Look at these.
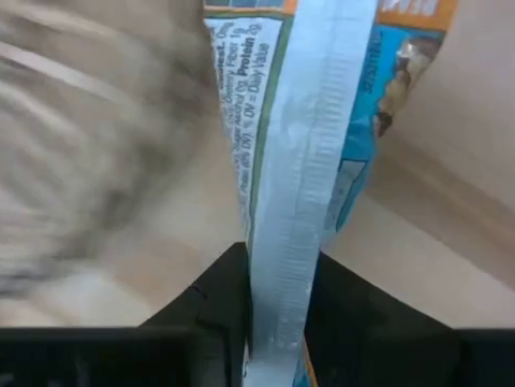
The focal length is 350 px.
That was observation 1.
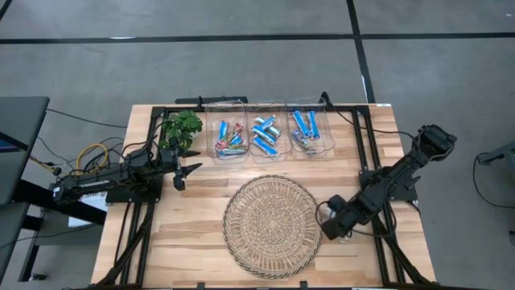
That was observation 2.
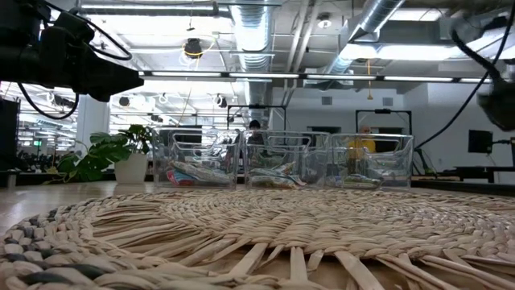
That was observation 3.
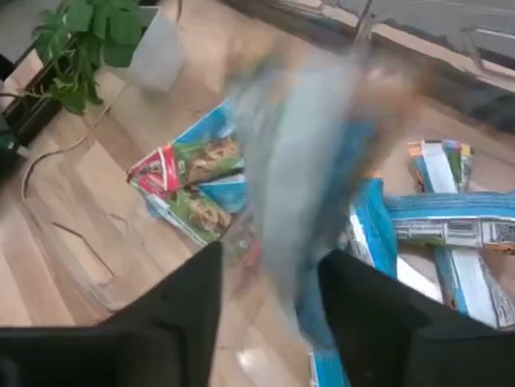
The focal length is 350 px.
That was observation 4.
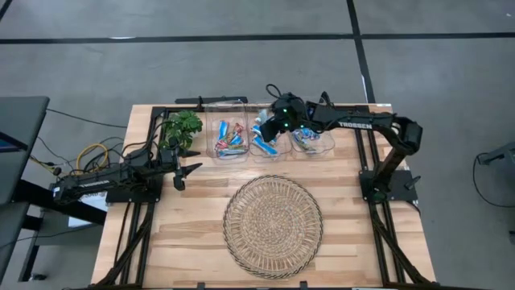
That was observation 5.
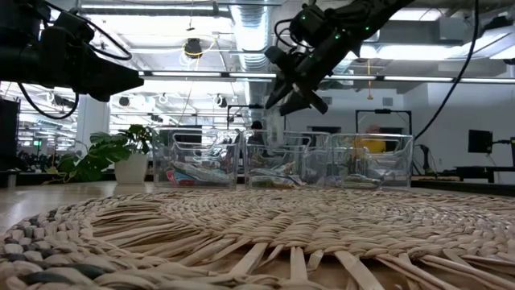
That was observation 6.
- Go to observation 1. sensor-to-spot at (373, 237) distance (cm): 12
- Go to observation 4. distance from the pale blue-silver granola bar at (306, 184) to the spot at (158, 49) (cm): 31
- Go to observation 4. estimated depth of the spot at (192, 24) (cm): 43
